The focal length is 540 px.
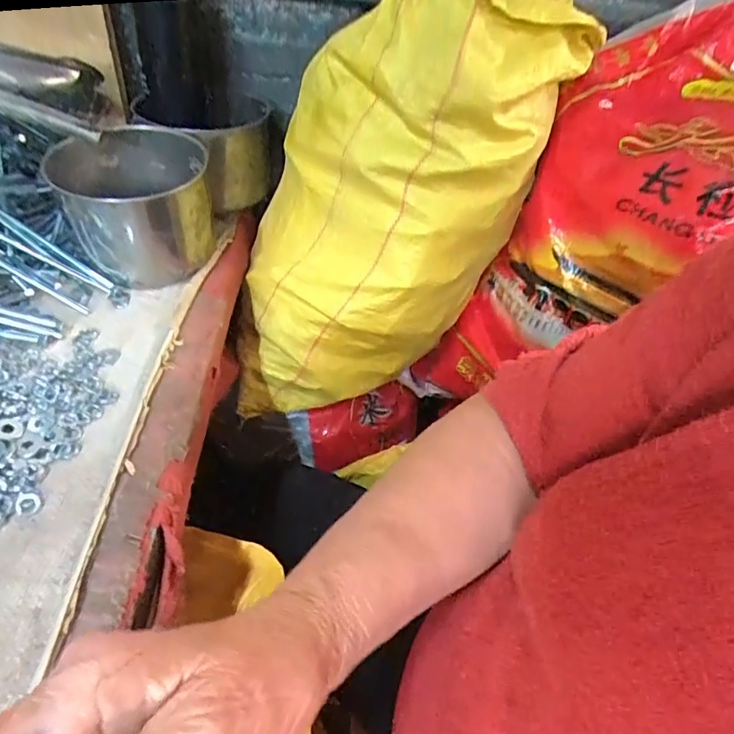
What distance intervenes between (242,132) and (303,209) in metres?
0.09

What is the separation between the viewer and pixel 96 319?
448mm

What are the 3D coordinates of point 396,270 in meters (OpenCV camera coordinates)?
(0.027, -0.088, 0.487)

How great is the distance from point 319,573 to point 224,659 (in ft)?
0.21

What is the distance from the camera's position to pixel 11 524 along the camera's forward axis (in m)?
0.32

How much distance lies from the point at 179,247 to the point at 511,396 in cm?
32.6

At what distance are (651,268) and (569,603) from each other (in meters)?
0.34

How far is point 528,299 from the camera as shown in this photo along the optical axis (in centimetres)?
53.2

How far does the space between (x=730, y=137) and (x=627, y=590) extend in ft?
1.47

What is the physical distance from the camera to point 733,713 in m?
0.14

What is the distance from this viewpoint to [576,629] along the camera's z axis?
0.20 meters

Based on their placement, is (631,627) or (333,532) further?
(333,532)

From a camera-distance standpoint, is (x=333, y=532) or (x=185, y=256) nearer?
(x=333, y=532)

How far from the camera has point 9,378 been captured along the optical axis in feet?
1.29

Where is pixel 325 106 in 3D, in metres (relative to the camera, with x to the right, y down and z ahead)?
(-0.034, -0.217, 0.446)

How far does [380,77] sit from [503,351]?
0.29 m

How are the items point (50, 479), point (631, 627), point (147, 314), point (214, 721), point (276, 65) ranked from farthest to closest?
point (276, 65)
point (147, 314)
point (50, 479)
point (631, 627)
point (214, 721)

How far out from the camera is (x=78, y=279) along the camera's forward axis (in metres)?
0.46

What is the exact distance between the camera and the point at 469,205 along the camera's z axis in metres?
0.47

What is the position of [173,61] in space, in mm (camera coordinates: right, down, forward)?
(-189, -300, 525)

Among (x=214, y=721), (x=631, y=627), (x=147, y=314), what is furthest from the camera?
(x=147, y=314)

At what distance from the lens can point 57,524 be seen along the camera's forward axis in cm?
32.7

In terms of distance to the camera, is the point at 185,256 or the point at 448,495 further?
the point at 185,256
